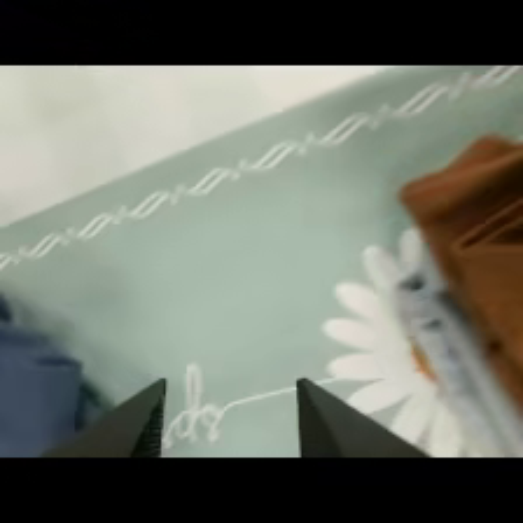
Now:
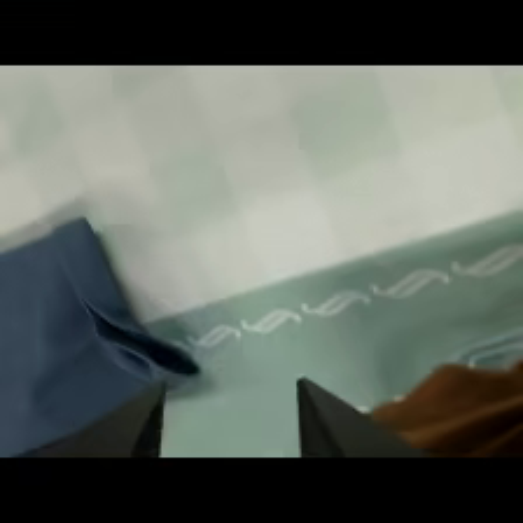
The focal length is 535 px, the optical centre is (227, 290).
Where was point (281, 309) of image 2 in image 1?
[290, 142]
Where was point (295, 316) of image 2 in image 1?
[306, 148]
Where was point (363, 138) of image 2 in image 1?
out of view
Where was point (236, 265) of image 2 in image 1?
[243, 97]
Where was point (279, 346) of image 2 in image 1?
[284, 186]
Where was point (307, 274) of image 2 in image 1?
[322, 99]
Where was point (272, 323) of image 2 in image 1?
[278, 159]
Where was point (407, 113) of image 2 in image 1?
out of view
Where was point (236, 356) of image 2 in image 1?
[234, 205]
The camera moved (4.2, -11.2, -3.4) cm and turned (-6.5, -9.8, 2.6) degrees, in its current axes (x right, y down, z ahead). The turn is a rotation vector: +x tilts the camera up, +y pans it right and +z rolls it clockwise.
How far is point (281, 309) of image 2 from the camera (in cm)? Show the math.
Match in image 1: (290, 142)
Lens distortion: small
With the camera's turn undone = (290, 142) rotated by (6.5, 9.8, -2.6) degrees = (381, 62)
Disparity in y = 62 − 309 = -247 px
Pixels from centre = 62 − 290 = -228 px
Depth = (focal length × move down − pixels from centre × move ahead) ÷ disparity = (535 × (-11.2) − (-228) × (-3.4)) ÷ (-247) = (-5992 − 775.2) ÷ (-247) = -6767.2 ÷ (-247) = 27.4 cm
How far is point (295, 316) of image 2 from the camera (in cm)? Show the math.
Match in image 1: (306, 148)
Lens distortion: small
With the camera's turn undone = (306, 148) rotated by (6.5, 9.8, -2.6) degrees = (399, 67)
Disparity in y = 67 − 316 = -249 px
Pixels from centre = 67 − 290 = -223 px
Depth = (focal length × move down − pixels from centre × move ahead) ÷ disparity = (535 × (-11.2) − (-223) × (-3.4)) ÷ (-249) = (-5992 − 758.2) ÷ (-249) = -6750.2 ÷ (-249) = 27.1 cm
